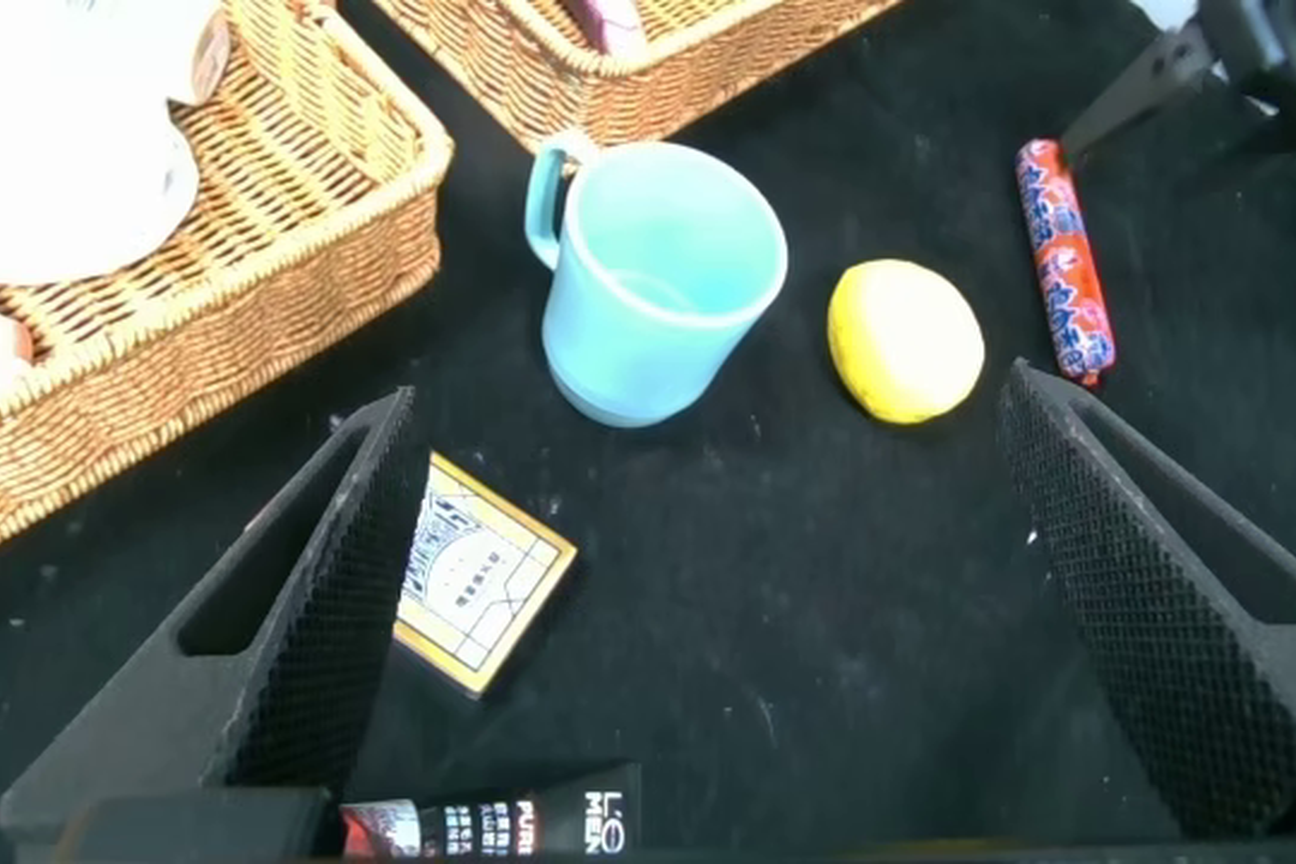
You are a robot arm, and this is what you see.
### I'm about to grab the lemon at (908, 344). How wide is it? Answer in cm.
6.7 cm.

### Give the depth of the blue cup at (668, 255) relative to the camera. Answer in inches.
12.6 in.

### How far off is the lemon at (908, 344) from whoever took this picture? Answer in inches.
13.4 in.

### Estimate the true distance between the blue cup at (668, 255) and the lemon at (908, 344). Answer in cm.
11.3 cm.

